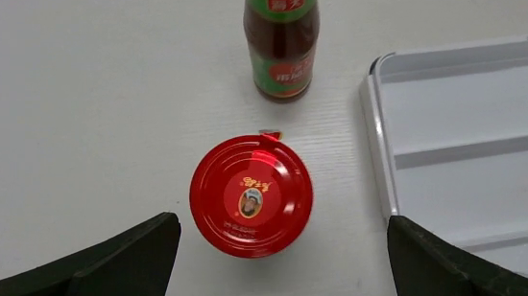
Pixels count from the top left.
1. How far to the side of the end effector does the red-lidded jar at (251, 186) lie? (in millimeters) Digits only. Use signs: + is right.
-18
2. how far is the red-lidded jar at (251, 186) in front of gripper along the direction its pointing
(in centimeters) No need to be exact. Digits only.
4
